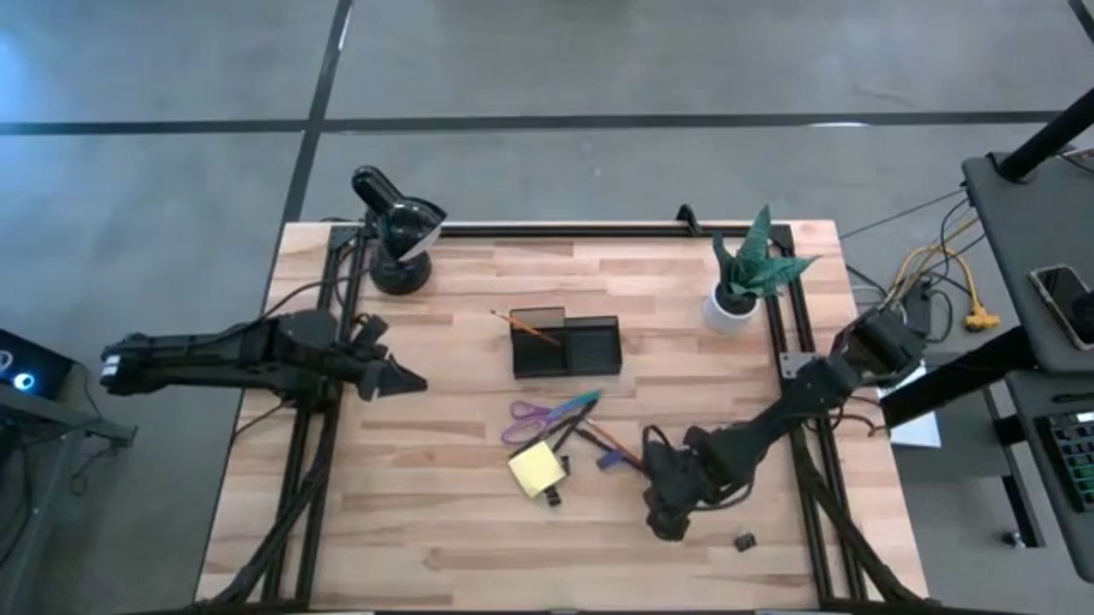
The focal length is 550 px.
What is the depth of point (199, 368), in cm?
86.8
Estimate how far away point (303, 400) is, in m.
0.911
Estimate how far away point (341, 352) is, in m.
0.818
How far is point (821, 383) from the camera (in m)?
0.656
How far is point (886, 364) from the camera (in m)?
0.662
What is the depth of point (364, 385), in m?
0.768
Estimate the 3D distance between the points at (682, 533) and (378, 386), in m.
0.514
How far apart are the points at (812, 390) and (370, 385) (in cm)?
58.3
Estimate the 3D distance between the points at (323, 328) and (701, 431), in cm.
62.1
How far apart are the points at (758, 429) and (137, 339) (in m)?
0.875
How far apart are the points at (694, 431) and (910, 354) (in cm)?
36.5
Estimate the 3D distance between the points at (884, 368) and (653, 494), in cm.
34.0
